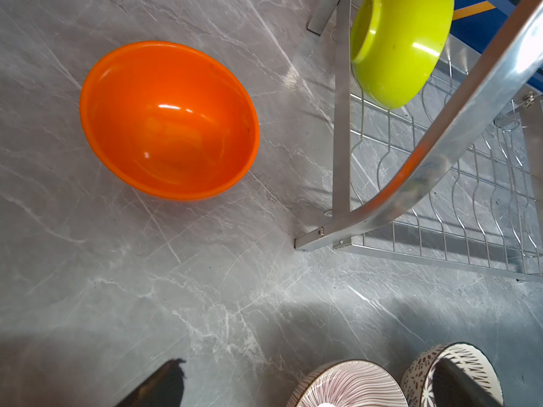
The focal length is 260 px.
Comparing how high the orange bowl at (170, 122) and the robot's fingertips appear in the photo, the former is higher.
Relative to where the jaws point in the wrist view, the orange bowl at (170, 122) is 2.5 inches up.
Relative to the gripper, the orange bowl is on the left.
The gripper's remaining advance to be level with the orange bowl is 6.2 inches.
